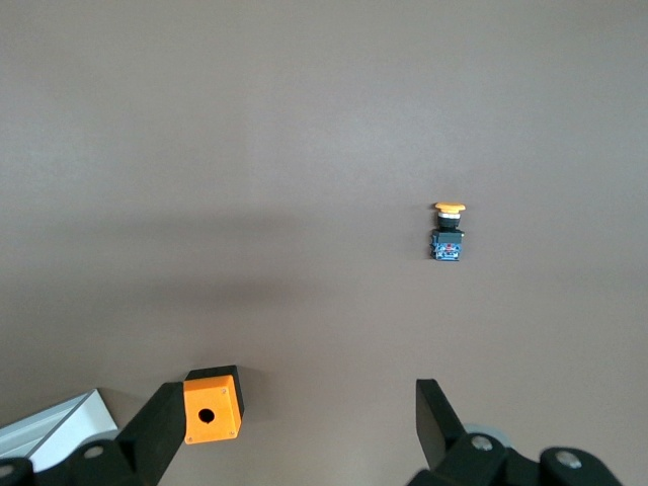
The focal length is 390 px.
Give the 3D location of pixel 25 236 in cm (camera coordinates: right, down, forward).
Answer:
(-41.9, -1.1, 54.1)

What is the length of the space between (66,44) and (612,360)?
2.915 ft

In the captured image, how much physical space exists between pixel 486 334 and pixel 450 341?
5.5cm

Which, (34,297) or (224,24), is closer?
(224,24)

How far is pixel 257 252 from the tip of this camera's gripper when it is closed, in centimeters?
40.0

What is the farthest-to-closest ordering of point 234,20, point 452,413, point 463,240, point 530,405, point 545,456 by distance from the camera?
point 530,405 → point 463,240 → point 234,20 → point 452,413 → point 545,456

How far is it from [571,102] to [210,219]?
516 millimetres

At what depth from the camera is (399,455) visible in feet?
2.01

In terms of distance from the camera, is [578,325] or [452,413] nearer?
[452,413]

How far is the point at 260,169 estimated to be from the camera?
1.744 feet

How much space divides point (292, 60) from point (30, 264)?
1.513 feet

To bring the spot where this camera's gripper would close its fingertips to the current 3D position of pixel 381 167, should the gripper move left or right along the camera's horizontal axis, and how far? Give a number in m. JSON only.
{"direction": "right", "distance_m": 0.085}

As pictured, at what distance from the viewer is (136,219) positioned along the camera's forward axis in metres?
0.54

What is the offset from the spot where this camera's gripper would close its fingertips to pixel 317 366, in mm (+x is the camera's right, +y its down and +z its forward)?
(-3, 121, 419)

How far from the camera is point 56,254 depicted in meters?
0.55

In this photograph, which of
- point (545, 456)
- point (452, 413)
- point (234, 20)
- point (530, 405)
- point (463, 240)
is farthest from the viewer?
point (530, 405)

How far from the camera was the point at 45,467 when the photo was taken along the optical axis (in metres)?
0.45

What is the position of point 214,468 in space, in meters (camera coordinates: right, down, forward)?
(-0.176, 0.351, 0.609)

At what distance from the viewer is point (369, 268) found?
0.56 m

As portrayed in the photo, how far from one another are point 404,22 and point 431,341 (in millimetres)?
441

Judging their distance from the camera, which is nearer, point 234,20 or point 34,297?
point 234,20

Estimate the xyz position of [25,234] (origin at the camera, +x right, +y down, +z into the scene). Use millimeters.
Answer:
(-419, -14, 540)

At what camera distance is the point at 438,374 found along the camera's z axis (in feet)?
1.93

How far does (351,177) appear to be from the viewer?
53.6 centimetres

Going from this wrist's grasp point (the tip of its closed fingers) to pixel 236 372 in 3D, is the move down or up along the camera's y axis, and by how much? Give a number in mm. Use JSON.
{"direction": "down", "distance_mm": 129}

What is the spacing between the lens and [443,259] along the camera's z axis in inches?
20.95

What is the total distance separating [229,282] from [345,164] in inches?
9.18
